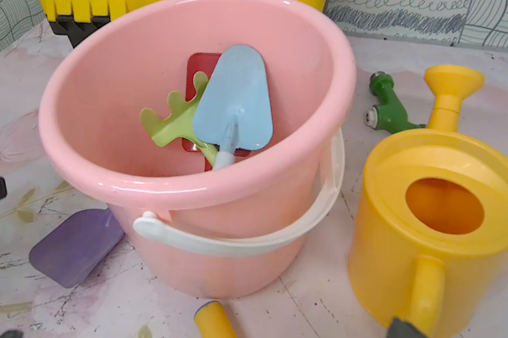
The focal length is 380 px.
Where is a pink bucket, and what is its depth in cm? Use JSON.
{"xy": [217, 230], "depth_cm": 22.3}
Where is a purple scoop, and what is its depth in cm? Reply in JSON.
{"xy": [85, 237], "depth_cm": 39.6}
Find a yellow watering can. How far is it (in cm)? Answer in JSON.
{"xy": [447, 206], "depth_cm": 25.2}
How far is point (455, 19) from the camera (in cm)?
54.3
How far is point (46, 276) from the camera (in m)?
0.360
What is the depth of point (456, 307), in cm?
25.0
